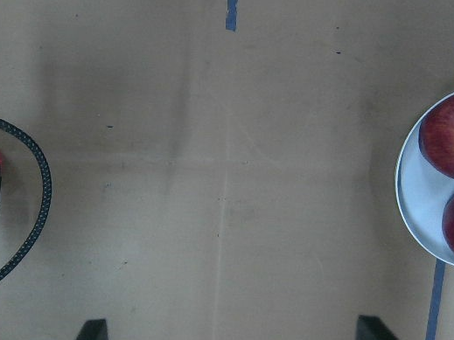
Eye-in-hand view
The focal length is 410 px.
Query: Should the gripper head left in the camera's view if it wants to get sideways closer to the dark apple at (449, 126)?
Result: No
Query: Hooking the dark apple and towing it rightward across the picture would take it which way, away from the centre or toward the centre?
Result: Away from the centre
